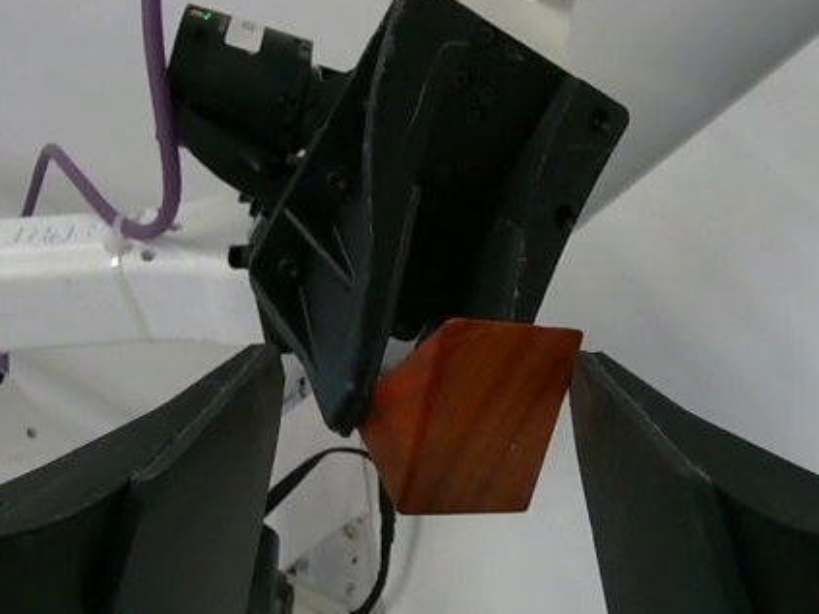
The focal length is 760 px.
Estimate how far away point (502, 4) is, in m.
0.236
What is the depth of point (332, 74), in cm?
32.2
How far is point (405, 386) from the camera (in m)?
0.152
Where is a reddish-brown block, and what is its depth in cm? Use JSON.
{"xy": [455, 434], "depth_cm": 14.6}
